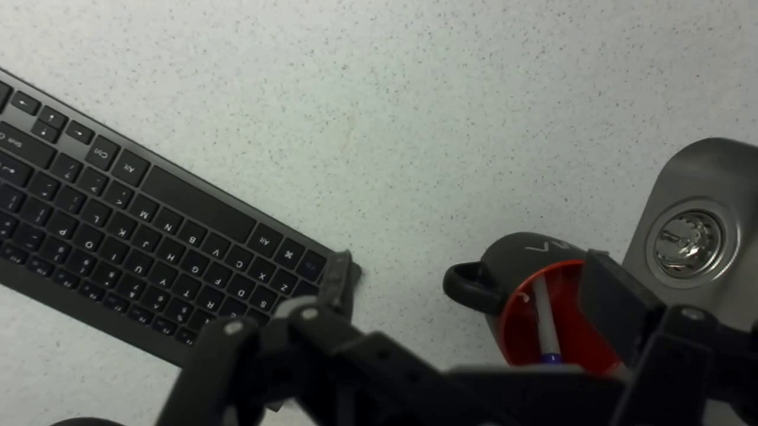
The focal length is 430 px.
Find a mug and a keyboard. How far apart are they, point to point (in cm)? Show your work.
Mug: pixel (488, 284), depth ≈ 29.1 cm
Keyboard: pixel (135, 247), depth ≈ 31.3 cm
Gap across the image ≈ 25.0 cm
Depth gap = 31.3 - 29.1 = 2.2 cm
Distance = sqrt(gap across the image^2 + depth gap^2) = sqrt(25.0^2 + 2.2^2) = 25.1 cm
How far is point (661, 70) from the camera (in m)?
0.318
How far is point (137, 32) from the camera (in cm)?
29.2
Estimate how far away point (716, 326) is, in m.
0.110
